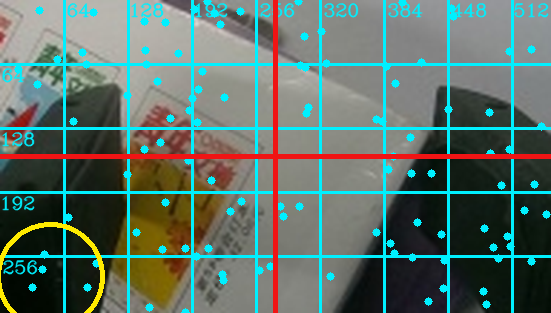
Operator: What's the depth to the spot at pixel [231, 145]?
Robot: The camera is separated from the spot at pixel [231, 145] by 9.3 centimetres.
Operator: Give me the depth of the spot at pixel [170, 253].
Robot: Looking through the camera, the spot at pixel [170, 253] is about 10.1 centimetres away.
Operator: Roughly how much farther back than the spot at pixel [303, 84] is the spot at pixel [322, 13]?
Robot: Seen from the camera, the spot at pixel [322, 13] lies further off than the spot at pixel [303, 84] by about 5.0 centimetres.
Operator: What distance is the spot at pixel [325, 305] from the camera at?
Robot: Relative to the camera, the spot at pixel [325, 305] sits at a depth of 8.9 centimetres.
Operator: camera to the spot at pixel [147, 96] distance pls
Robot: From the lens, the spot at pixel [147, 96] is about 9.8 centimetres away.
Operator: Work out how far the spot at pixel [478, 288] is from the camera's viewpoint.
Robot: The z-distance from the camera to the spot at pixel [478, 288] is 8.5 centimetres.
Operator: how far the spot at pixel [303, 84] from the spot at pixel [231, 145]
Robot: The actual distance between the spot at pixel [303, 84] and the spot at pixel [231, 145] is close to 1.4 centimetres.
